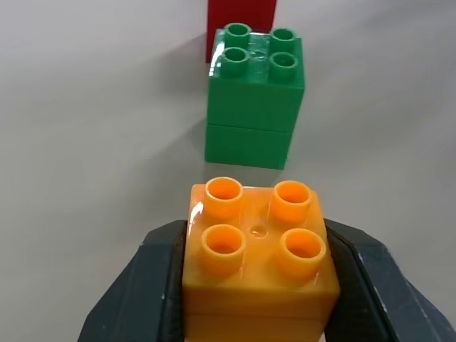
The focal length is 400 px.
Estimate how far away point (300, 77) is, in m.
0.133
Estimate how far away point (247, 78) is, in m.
0.132
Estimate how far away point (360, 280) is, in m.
0.070
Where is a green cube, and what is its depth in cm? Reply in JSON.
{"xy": [257, 76], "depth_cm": 13.3}
